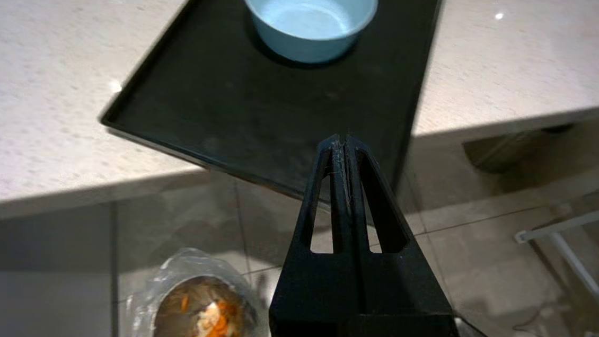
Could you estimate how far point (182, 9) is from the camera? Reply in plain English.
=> Looks like 0.328 meters.
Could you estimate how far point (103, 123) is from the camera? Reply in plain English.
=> Looks like 0.272 meters.
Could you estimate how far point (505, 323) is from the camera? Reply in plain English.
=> Looks like 1.057 meters.
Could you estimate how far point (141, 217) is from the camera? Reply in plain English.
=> Looks like 1.057 meters.
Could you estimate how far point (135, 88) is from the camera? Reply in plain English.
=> Looks like 0.298 meters.
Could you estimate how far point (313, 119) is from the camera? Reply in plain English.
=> Looks like 0.311 meters.
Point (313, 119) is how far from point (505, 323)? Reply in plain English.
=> Somewhere around 1.114 meters.
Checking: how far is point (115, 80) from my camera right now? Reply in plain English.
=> I'd say 0.309 meters.
